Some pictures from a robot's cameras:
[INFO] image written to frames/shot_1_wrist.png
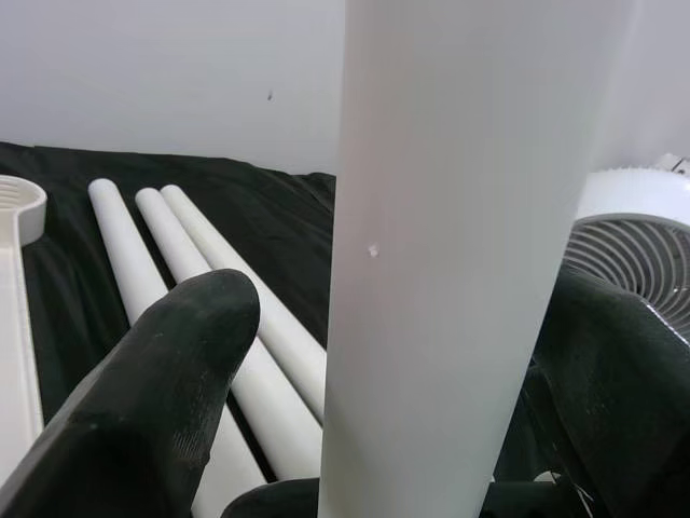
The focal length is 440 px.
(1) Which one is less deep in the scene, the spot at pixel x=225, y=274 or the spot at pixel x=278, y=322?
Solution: the spot at pixel x=225, y=274
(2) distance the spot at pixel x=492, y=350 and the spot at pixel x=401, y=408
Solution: 1.8 centimetres
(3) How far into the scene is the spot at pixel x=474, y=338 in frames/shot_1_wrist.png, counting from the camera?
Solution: 6.7 centimetres
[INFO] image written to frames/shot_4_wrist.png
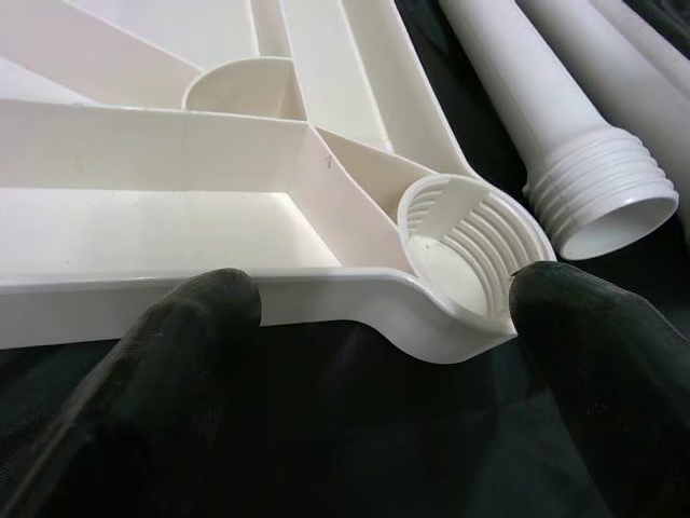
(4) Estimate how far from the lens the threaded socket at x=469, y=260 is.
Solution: 15.2 centimetres
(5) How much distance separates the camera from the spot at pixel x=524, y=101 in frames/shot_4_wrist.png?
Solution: 19.2 centimetres
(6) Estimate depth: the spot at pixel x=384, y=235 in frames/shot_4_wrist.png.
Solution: 12.8 centimetres
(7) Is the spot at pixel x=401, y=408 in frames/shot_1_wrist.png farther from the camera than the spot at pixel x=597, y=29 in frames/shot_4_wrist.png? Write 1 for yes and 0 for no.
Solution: 0
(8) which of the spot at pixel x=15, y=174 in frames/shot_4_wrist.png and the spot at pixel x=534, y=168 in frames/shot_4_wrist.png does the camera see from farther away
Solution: the spot at pixel x=534, y=168 in frames/shot_4_wrist.png
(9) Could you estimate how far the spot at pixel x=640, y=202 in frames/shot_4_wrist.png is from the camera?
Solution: 15.6 centimetres
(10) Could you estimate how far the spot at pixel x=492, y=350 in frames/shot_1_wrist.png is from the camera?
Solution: 6.9 centimetres
